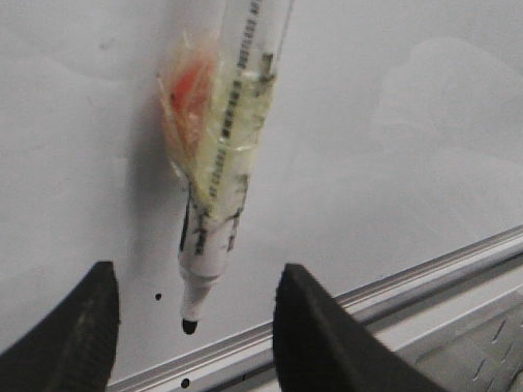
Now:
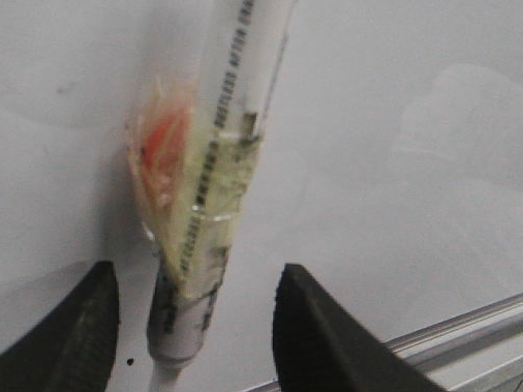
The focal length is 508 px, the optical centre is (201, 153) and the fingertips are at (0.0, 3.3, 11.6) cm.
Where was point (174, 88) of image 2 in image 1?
[199, 40]
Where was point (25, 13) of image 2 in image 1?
out of view
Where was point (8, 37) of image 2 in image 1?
[59, 0]
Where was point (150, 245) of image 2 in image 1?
[179, 182]
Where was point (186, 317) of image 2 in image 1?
[215, 238]
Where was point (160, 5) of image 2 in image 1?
out of view
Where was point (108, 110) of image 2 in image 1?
[141, 62]
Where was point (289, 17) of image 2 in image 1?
out of view
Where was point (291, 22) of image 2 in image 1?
out of view
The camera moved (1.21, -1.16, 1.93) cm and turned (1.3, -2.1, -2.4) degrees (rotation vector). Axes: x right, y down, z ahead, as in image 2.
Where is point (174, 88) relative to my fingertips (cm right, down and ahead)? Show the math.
Same point in image 1: (199, 40)
Lens distortion: small
Without the rotation = (199, 40) rotated by (-1.3, 2.1, 2.4) degrees = (222, 52)
Shift in x = 222 - 174 = 48 px
Pixels from centre = 222 - 201 = 21 px
Depth = (focal length * move right - pixels from centre * move ahead) / shift = (508 * 1.21 - 21 * 1.93) / 48 = (614.68 - 40.53) / 48 = 574.15 / 48 = 12.0 cm
Right of the camera = (x - centre x) * depth / focal length = (174 - 201) * 12.0 / 508 = -0.6 cm
Down from the camera = (y - centre y) * depth / focal length = (88 - 153) * 12.0 / 508 = -1.5 cm
Offset = (right, down, depth) - fingertips = (-0.6, -1.5, 12.0) - (0.0, 3.3, 11.6) = (-0.6, -4.8, 0.4) cm
Is that point where the fingertips would close? no
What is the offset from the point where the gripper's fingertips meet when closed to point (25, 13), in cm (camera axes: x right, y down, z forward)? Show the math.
Same point in image 1: out of view, so can't triangulate
Depth ~ 10.5 cm
Right of the camera = (x - centre x) * depth / focal length = (25 - 201) * 10.5 / 508 = -3.6 cm
Down from the camera = (y - centre y) * depth / focal length = (13 - 153) * 10.5 / 508 = -2.9 cm
Offset = (right, down, depth) - fingertips = (-3.6, -2.9, 10.5) - (0.0, 3.3, 11.6) = (-3.6, -6.2, -1.1) cm
Is that point where the fingertips would close? no
